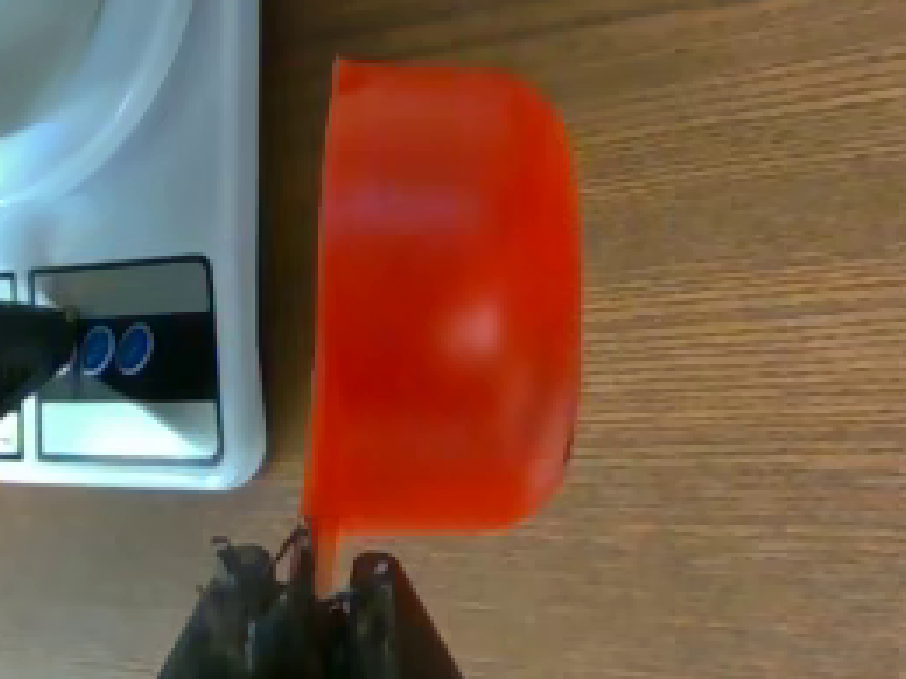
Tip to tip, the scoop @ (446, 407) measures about 1.7 in.
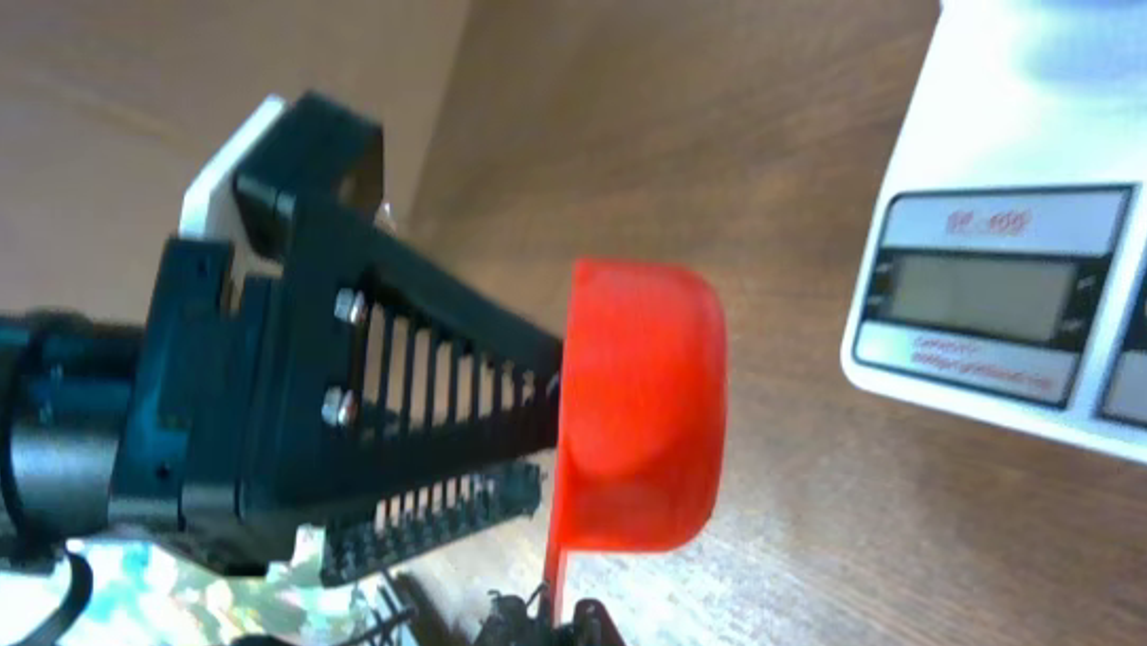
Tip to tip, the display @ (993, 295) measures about 1.9 in.
